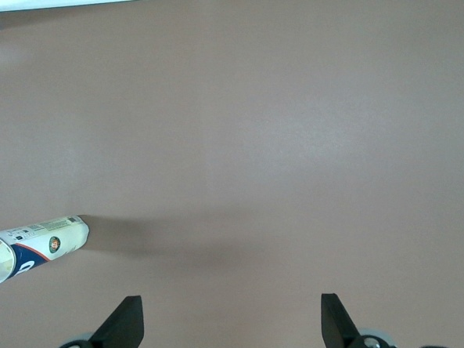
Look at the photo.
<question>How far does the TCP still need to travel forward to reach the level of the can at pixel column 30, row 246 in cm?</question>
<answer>27.6</answer>
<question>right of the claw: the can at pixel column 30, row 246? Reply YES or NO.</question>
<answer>NO</answer>
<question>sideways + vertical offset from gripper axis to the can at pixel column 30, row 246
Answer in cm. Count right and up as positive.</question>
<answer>-31.4, -5.6</answer>
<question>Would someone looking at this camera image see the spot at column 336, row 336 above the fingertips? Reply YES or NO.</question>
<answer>NO</answer>
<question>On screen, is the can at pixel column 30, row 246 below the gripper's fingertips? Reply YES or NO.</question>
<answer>NO</answer>
